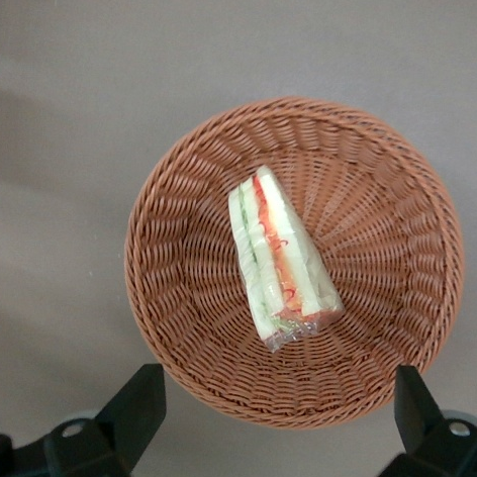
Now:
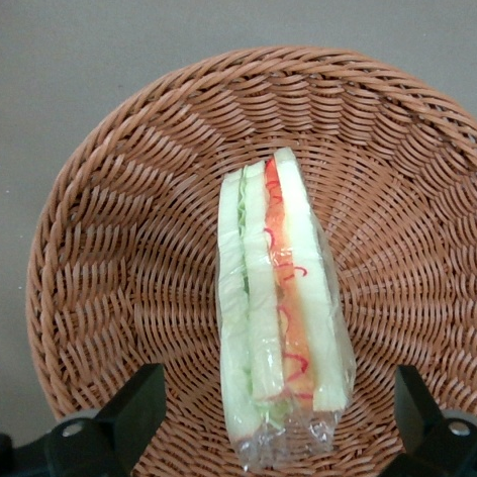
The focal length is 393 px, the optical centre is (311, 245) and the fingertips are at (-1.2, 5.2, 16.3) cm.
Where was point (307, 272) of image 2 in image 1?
[288, 242]
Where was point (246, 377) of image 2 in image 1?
[263, 307]
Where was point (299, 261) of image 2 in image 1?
[282, 236]
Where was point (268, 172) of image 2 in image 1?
[255, 184]
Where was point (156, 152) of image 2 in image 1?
[182, 189]
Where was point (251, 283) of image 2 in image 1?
[256, 255]
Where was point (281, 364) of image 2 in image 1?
[280, 294]
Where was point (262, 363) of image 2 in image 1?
[269, 295]
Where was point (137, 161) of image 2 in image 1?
[173, 198]
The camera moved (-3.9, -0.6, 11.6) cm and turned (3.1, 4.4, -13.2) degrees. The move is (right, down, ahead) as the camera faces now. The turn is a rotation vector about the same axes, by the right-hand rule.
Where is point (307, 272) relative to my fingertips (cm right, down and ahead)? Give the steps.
Same point in image 1: (288, 242)
Lens distortion: small
Without the rotation = (288, 242) rotated by (-3.1, -4.4, 13.2) degrees = (257, 254)
Parallax in x = 257 - 307 = -50 px
Pixels from centre = 257 - 311 = -54 px
Depth = (focal length * move right - pixels from centre * move ahead) / parallax = (393 * (-3.9) - (-54) * 11.6) / (-50) = (-1532.7 - (-626.4)) / (-50) = -906.3 / (-50) = 18.1 cm
Right of the camera = (x - centre x) * depth / focal length = (307 - 311) * 18.1 / 393 = -0.2 cm
Down from the camera = (y - centre y) * depth / focal length = (272 - 245) * 18.1 / 393 = 1.2 cm
Offset = (right, down, depth) - fingertips = (-0.2, 1.2, 18.1) - (-1.2, 5.2, 16.3) = (1.0, -4.0, 1.8) cm
Between the fingers? no
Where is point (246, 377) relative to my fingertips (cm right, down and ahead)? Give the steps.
Same point in image 1: (263, 307)
Lens distortion: small
Without the rotation = (263, 307) rotated by (-3.1, -4.4, 13.2) degrees = (216, 313)
Parallax in y = 313 - 377 = -64 px
Pixels from centre = 313 - 245 = 68 px
Depth = (focal length * move down - pixels from centre * move ahead) / parallax = (393 * (-0.6) - 68 * 11.6) / (-64) = (-235.8 - 788.8) / (-64) = -1024.6 / (-64) = 16.0 cm
Right of the camera = (x - centre x) * depth / focal length = (246 - 311) * 16.0 / 393 = -2.6 cm
Down from the camera = (y - centre y) * depth / focal length = (377 - 245) * 16.0 / 393 = 5.4 cm
Offset = (right, down, depth) - fingertips = (-2.6, 5.4, 16.0) - (-1.2, 5.2, 16.3) = (-1.4, 0.2, -0.3) cm
Between the fingers? yes
